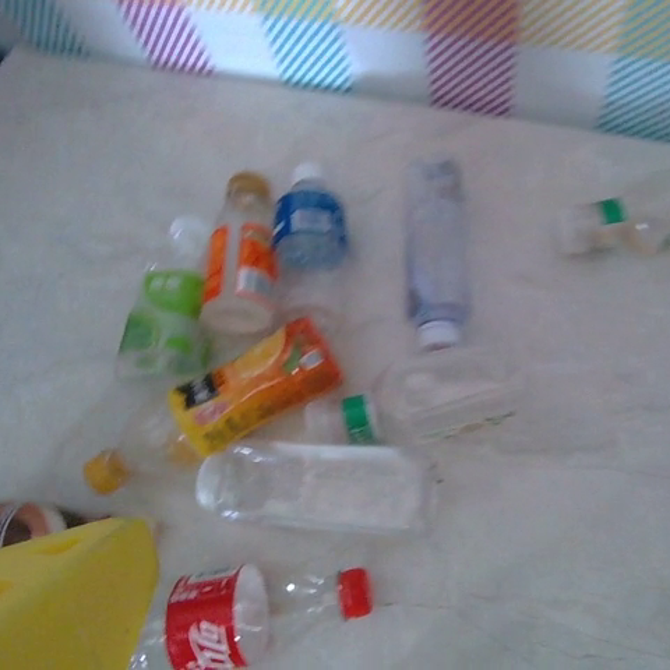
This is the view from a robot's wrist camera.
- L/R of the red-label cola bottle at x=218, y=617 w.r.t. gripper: Left.
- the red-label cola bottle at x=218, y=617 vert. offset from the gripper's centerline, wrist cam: 23.3 centimeters down.
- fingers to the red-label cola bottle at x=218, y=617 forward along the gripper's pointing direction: 15.8 centimeters.
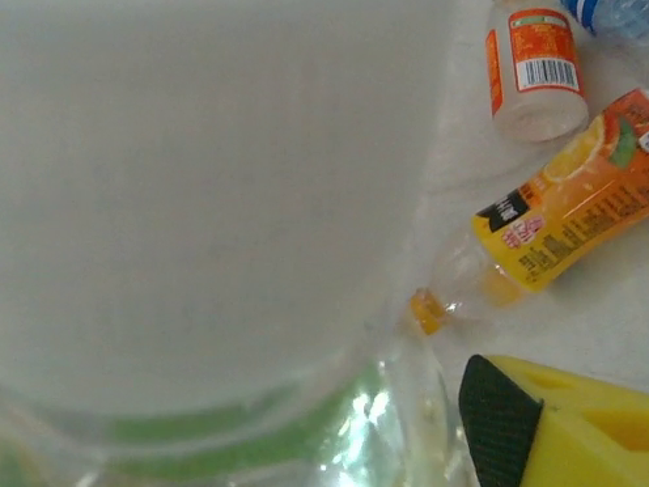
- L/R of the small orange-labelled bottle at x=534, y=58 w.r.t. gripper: Right.
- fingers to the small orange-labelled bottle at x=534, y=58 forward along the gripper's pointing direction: 28.1 centimeters.
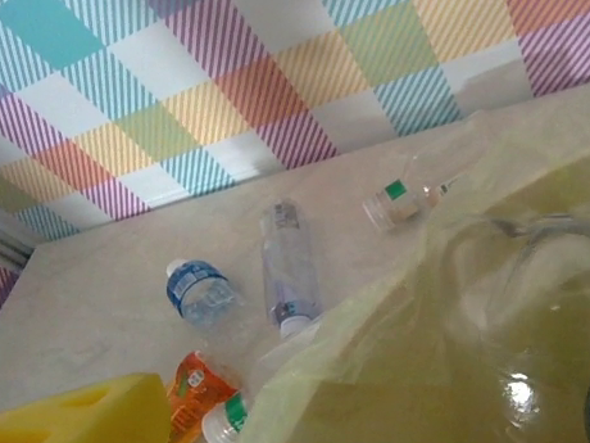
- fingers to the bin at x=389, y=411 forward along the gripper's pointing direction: 3.8 centimeters.
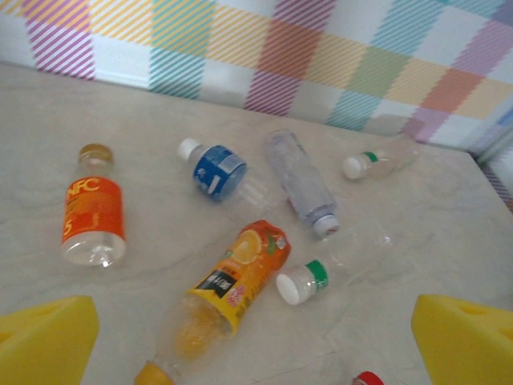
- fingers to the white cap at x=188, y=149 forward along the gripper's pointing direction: 34.2 centimeters.
